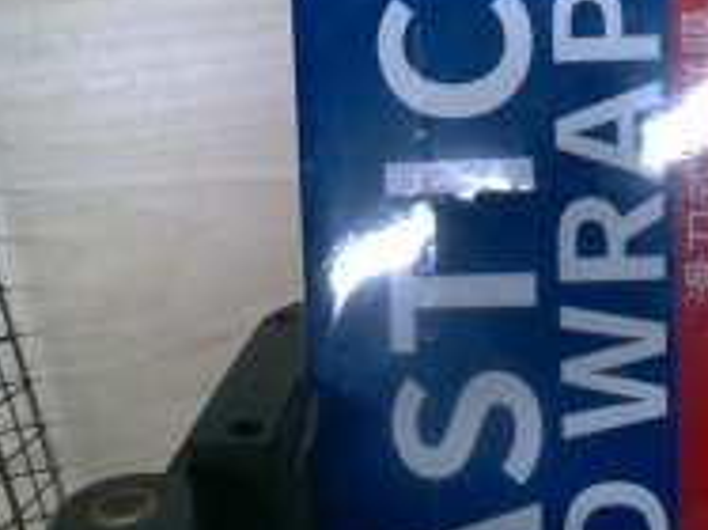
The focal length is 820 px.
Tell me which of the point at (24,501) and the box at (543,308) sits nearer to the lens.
box at (543,308)
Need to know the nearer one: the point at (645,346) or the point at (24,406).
point at (645,346)
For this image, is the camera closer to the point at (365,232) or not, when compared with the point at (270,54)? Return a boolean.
True
